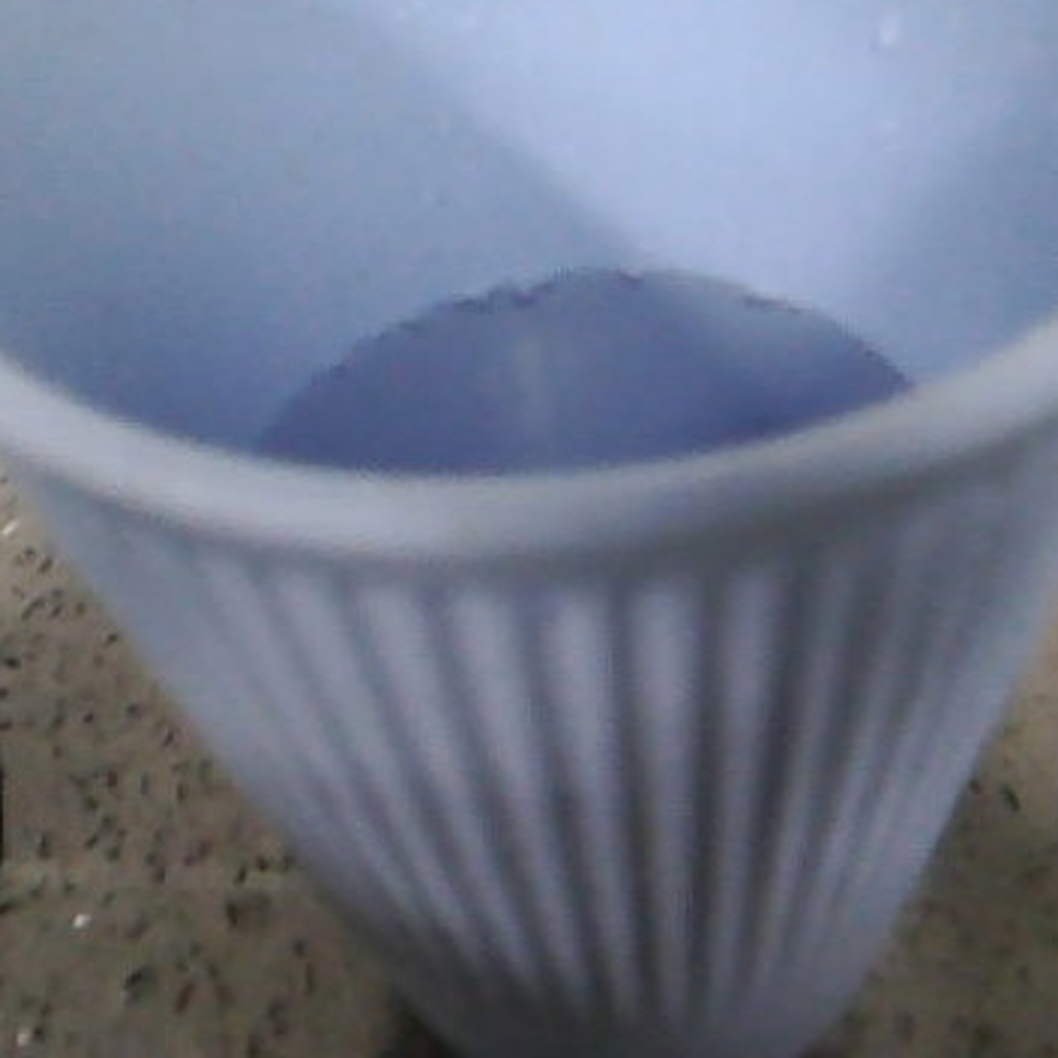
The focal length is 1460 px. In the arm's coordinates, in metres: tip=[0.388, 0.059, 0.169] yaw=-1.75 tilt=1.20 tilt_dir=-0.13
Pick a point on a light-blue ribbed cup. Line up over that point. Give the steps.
Light-blue ribbed cup: pixel (549, 418)
Going straight down, the gripper lands at: (626, 1023)
Gap right in the picture: about 0.000 m
Gap up in the picture: about 0.032 m
Picture right, in the arm's axes = (cos(yaw), sin(yaw)) = (cos(-1.75), sin(-1.75)) = (-0.178, -0.984)
Picture up, in the arm's axes = (-sin(yaw), cos(yaw)) = (0.984, -0.178)
Move = gap right * picture right + gap up * picture up = 0.000 * (-0.178, -0.984) + 0.032 * (0.984, -0.178) = (0.031, -0.006) m
Goal = tip + move = (0.388, 0.059) + (0.031, -0.006) = (0.419, 0.053) m
Distance to move = sqrt(0.031^2 + (-0.006)^2) = 0.032 m
Already lined up (within 0.02 m)? 0.032 >= 0.02, so no
